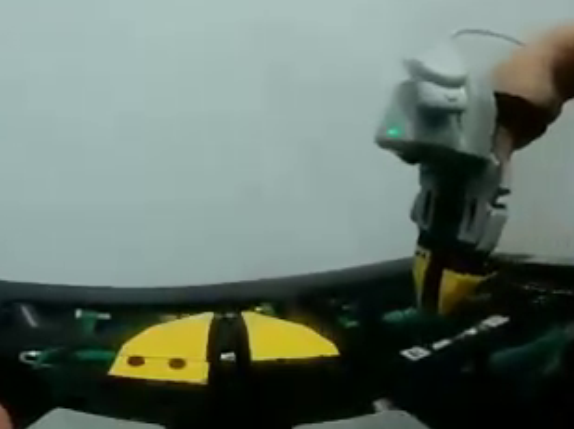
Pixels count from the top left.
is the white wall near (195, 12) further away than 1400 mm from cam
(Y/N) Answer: N
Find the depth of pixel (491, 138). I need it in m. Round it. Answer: 0.25 m
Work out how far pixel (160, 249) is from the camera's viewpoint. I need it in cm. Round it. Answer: 60 cm
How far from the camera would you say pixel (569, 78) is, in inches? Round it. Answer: 10 in
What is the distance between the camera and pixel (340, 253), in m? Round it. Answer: 0.70 m
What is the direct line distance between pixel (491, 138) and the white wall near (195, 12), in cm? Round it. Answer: 55 cm
